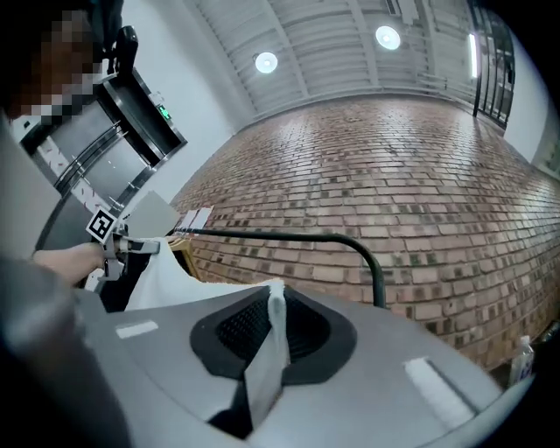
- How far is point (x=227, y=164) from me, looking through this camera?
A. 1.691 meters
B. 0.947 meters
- A
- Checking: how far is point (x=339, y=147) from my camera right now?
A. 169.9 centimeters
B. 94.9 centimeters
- B
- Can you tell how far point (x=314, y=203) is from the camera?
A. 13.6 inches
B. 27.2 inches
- B
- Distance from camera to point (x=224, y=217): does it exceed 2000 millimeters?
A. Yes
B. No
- B
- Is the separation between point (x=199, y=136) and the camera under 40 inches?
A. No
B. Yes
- A
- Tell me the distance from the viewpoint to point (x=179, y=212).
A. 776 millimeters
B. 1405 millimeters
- B
